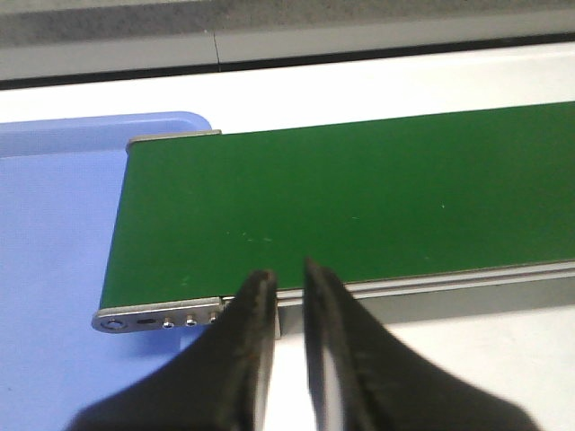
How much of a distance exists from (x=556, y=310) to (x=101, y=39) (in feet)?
1.66

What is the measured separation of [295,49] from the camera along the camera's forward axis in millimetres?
529

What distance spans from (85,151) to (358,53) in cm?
33.2

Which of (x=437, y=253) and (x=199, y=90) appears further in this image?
(x=199, y=90)

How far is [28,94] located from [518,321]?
553 mm

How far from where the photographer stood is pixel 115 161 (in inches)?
17.43

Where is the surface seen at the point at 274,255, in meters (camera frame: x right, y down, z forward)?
(-0.009, 0.040, 0.294)

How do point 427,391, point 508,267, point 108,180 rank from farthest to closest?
point 108,180 > point 508,267 > point 427,391

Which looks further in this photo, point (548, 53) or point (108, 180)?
point (548, 53)

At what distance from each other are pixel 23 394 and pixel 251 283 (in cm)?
29.0

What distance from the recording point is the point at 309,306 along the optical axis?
116 mm

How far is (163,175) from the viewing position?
34.3 cm

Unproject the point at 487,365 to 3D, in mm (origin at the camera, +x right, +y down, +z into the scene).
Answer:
(135, 115, 302)

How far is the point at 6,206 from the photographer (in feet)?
1.35

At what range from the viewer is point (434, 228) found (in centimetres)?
30.2

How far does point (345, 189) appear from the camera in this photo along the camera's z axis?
0.33m

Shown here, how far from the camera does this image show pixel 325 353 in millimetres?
91

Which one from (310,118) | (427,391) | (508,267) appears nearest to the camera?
(427,391)

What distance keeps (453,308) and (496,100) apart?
25.2cm

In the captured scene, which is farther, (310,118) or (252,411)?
(310,118)

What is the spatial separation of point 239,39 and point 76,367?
371mm

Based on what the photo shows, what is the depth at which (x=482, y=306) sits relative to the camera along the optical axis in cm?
32.8

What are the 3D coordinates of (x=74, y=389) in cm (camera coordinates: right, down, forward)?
(-14.9, 13.5, 30.9)
